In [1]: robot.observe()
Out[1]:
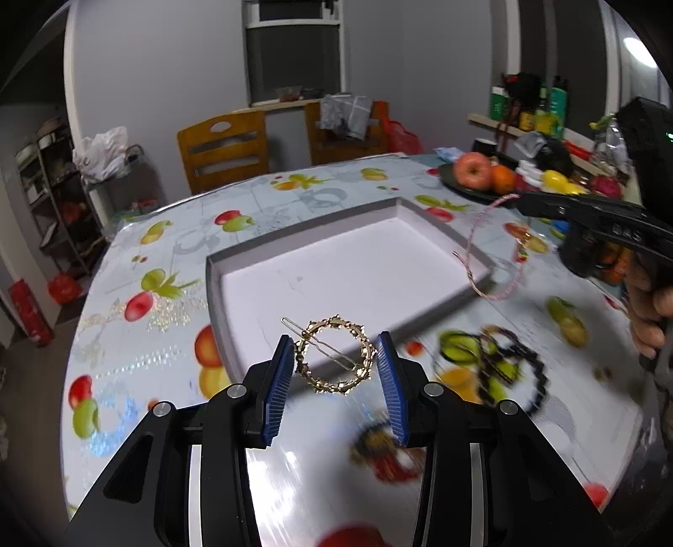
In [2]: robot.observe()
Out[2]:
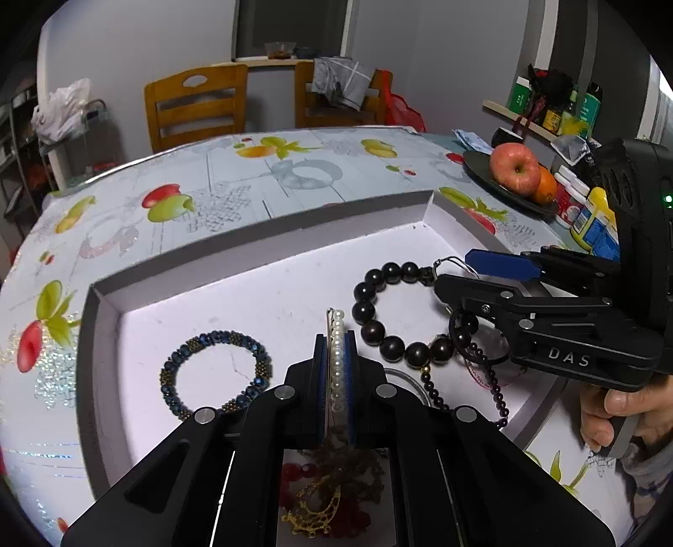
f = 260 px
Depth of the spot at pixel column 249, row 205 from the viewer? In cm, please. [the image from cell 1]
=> 46.9cm
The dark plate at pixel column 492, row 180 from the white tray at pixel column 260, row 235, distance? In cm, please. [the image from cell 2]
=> 34.8cm
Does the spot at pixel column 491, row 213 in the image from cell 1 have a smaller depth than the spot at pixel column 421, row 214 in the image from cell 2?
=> no
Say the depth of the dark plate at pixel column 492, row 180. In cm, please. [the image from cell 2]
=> 32.3cm
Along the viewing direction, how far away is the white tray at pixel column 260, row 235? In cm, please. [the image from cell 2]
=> 16.7cm
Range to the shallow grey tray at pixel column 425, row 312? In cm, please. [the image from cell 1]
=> 21.7cm
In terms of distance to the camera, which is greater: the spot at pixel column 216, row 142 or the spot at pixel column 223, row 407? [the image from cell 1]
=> the spot at pixel column 216, row 142
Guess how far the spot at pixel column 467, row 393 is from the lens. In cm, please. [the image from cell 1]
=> 18.9cm
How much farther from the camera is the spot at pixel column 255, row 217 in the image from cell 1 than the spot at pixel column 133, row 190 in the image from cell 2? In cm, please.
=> 17.6cm
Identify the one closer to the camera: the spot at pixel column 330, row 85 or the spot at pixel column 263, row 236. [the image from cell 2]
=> the spot at pixel column 263, row 236
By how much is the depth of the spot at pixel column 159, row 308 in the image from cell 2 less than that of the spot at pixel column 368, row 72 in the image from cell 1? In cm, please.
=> 94.6cm
